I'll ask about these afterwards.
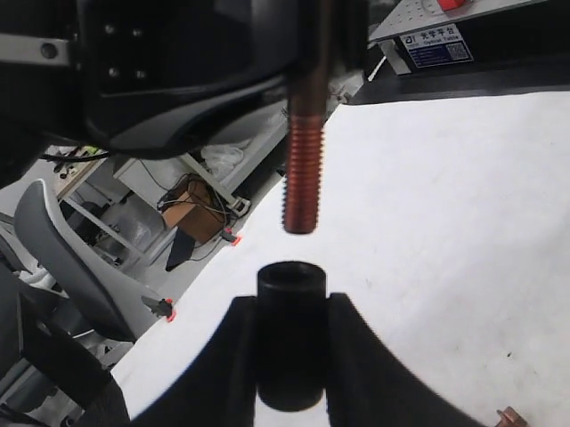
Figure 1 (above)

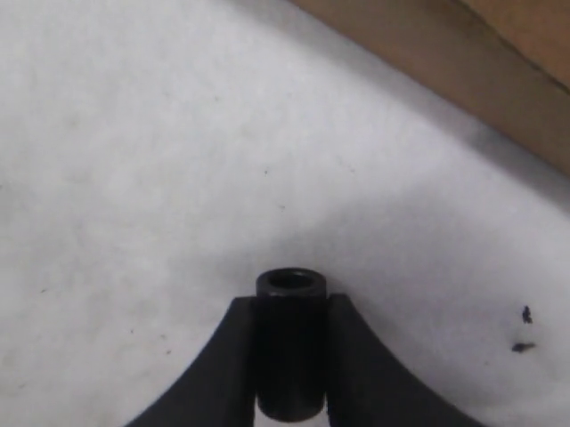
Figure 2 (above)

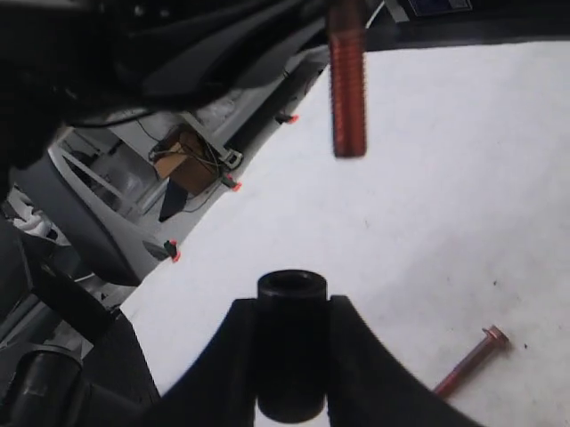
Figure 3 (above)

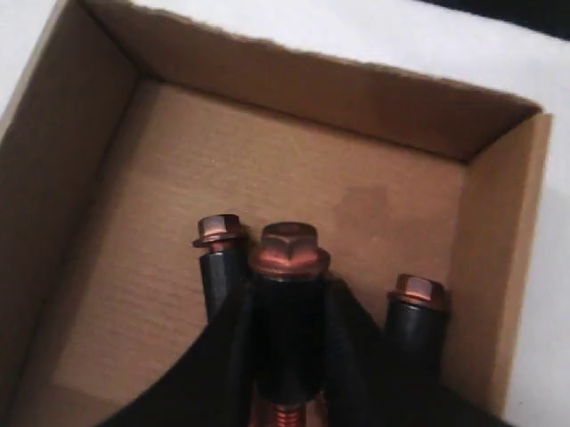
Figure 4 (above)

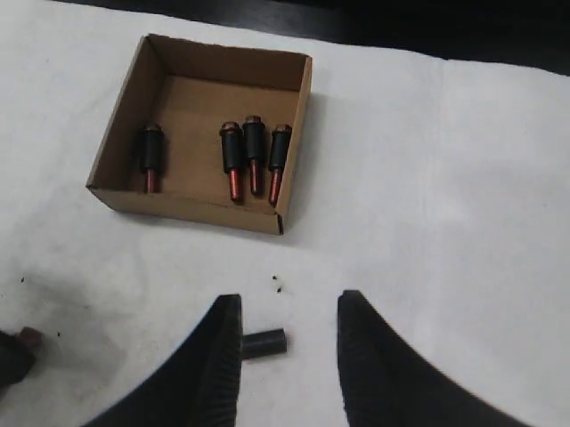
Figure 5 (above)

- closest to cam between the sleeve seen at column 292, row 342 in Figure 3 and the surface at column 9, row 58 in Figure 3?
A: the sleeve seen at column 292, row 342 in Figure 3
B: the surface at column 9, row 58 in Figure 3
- A
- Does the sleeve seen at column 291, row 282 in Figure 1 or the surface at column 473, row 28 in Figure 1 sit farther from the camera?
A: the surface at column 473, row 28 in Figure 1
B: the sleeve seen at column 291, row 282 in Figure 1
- A
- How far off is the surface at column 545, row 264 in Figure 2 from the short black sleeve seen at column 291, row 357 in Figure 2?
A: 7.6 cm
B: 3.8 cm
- A
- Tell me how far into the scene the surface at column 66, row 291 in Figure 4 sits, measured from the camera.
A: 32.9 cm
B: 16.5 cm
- B
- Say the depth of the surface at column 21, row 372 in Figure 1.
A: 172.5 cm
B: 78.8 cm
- A
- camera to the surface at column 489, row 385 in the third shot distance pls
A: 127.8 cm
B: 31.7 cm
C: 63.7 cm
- B
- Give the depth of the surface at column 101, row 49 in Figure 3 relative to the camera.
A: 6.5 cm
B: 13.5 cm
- B
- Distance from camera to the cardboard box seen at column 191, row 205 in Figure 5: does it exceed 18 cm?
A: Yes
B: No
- A
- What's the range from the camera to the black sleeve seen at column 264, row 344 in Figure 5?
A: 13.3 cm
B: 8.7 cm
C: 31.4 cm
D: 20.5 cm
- C
